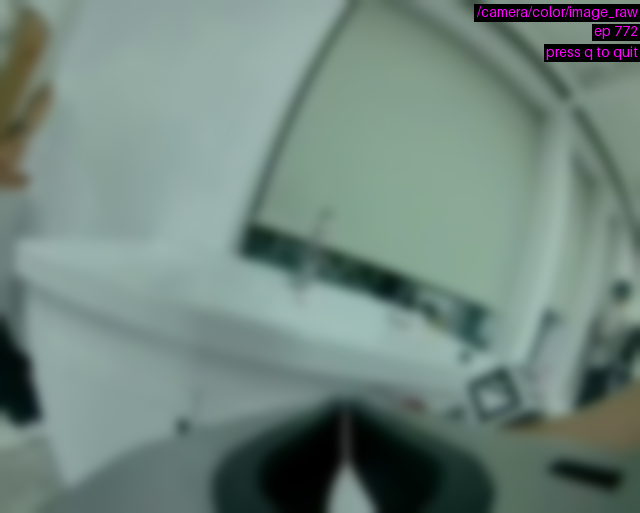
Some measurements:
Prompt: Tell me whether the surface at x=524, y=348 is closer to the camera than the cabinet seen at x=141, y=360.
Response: no

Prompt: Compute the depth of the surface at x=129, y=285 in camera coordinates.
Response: 23.6 cm from the camera.

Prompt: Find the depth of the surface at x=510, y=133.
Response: Estimated at 114.9 cm.

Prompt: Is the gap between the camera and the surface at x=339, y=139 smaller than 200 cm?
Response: yes

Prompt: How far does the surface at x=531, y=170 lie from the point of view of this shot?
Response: About 119.1 cm from the camera.

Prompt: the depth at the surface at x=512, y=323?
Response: 110.1 cm from the camera.

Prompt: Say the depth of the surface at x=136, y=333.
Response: Somewhere near 26.8 cm.

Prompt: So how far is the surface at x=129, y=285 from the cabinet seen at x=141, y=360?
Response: Straight line: 12.4 cm.

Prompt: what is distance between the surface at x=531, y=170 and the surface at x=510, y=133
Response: Best guess: 30.3 cm.

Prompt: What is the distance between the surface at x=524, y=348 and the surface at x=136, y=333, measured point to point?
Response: About 177.3 cm, straight-line.

